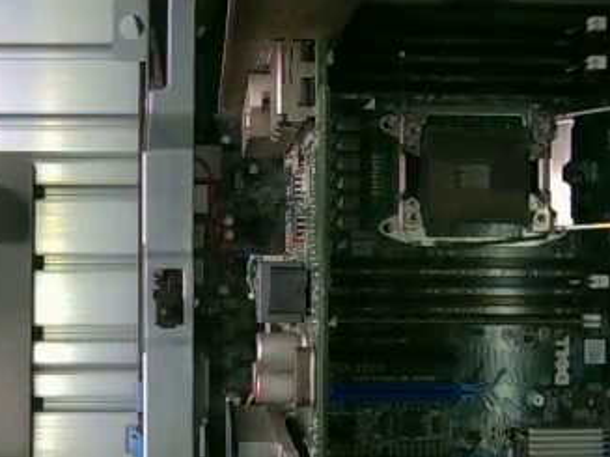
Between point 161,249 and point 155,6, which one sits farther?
point 155,6

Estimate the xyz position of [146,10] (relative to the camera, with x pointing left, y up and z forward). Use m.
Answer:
(0.056, 0.077, 0.264)

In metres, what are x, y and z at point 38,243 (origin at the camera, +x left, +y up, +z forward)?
(0.150, -0.008, 0.400)

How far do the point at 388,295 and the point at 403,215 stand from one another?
1.72 inches

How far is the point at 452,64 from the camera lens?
0.42 m

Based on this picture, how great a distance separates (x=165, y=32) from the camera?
0.27 metres

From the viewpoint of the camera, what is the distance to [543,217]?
0.41 meters

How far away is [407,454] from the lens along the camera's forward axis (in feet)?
1.30

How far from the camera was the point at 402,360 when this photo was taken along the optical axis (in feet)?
1.31

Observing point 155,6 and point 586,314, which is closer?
point 155,6

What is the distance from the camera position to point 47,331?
0.40m

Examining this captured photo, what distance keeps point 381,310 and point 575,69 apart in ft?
0.54

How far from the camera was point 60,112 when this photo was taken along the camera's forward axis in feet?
1.34

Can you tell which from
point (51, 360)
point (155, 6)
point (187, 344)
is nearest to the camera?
point (187, 344)

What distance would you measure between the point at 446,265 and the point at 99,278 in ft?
0.62

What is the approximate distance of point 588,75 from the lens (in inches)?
16.23

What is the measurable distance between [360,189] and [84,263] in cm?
15.8

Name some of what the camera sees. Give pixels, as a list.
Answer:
- gpu [288,217]
